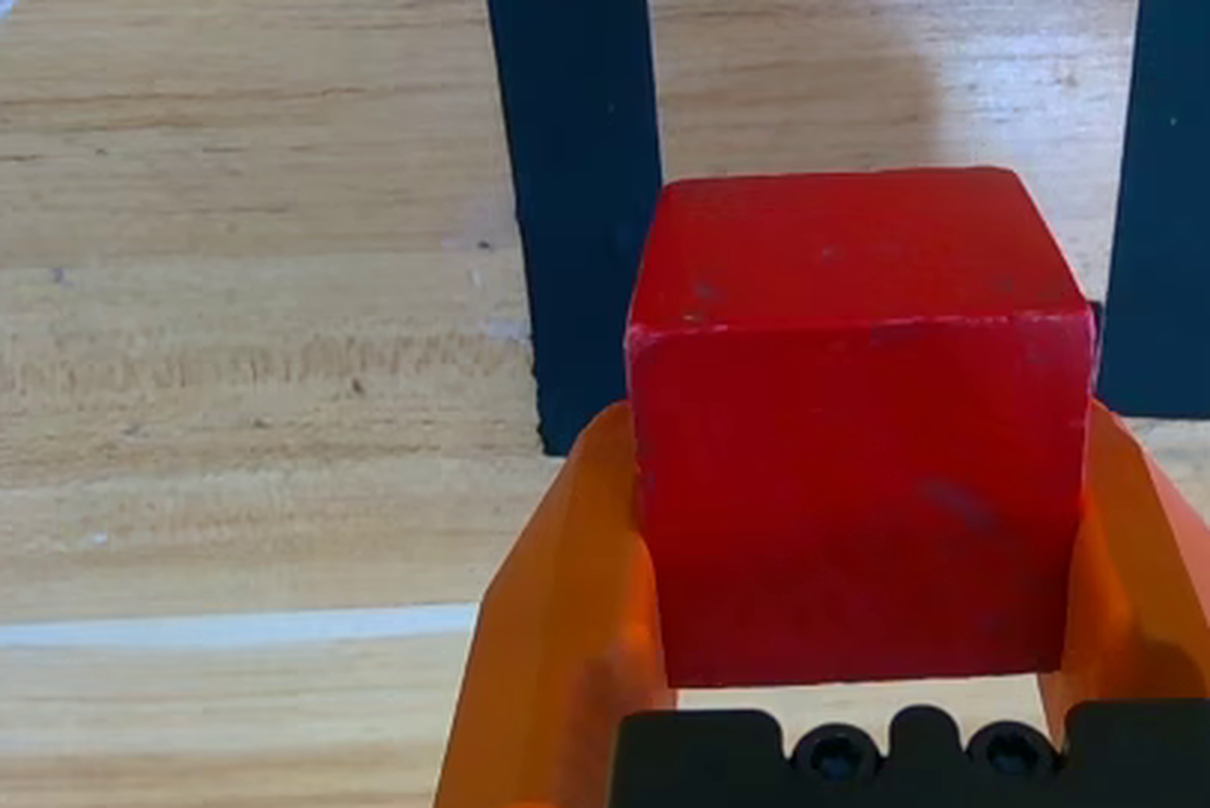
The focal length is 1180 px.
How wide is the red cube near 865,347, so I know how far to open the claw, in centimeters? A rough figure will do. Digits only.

4

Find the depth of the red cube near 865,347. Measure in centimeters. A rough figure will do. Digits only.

10

